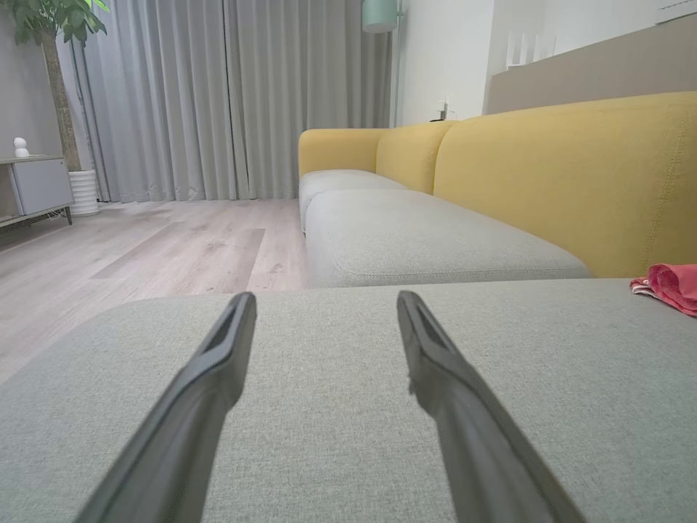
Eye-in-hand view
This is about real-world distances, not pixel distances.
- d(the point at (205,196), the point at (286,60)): 1.5 meters
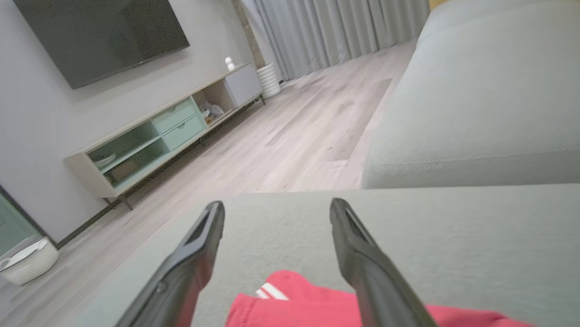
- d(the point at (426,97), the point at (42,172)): 2.2 meters
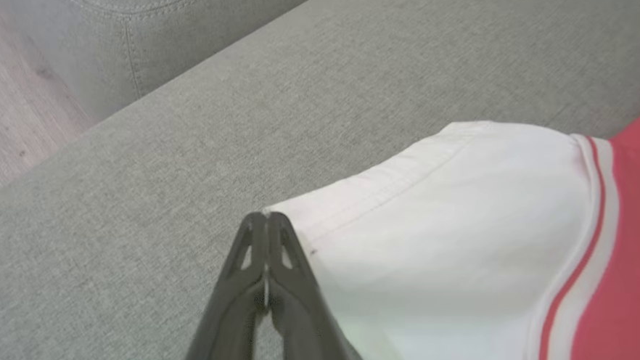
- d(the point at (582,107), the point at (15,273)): 0.3 meters
